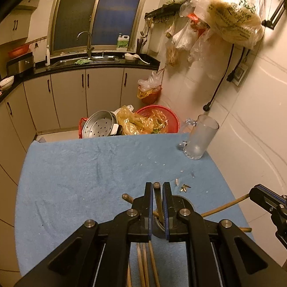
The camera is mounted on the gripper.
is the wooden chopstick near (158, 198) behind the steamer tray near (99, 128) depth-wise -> no
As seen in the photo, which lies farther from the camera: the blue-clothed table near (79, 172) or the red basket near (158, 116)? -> The red basket is further.
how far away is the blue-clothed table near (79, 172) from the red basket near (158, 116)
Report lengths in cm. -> Just about 68 cm.
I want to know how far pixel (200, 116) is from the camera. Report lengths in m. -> About 0.41 m from the camera.
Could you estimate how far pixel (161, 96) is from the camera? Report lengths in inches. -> That's 47 in.
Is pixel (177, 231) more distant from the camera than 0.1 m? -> no
